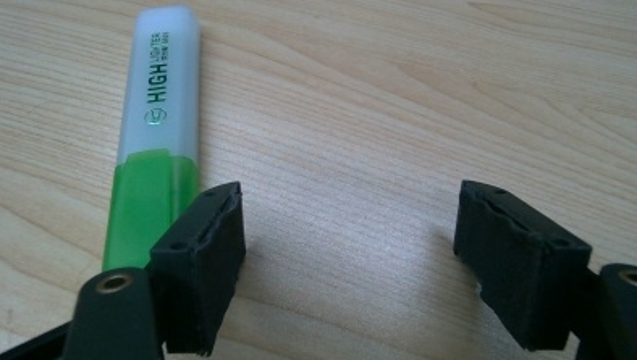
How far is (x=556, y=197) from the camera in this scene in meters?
0.118

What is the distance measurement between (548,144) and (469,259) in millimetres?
69

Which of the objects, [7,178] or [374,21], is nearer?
[7,178]

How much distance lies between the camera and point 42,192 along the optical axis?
0.119 meters

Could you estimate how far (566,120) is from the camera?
135mm

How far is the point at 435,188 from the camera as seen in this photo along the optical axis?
0.120 metres

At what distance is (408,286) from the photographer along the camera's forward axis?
10.4cm

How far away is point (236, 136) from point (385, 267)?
0.071 metres

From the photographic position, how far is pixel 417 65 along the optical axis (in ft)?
0.491

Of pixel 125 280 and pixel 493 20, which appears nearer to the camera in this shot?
pixel 125 280

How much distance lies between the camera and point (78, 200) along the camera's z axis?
0.386ft

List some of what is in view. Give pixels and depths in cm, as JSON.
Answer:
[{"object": "highlighter", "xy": [159, 123], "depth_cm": 11.7}]

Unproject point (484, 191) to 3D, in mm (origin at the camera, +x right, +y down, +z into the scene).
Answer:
(39, 3, 83)

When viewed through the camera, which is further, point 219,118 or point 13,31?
point 13,31

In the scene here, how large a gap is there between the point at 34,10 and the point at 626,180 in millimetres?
263

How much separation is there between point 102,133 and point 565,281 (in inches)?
5.83

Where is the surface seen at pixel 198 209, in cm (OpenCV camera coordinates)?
(-2.6, 0.6, 7.6)

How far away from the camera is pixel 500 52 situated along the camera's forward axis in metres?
0.154
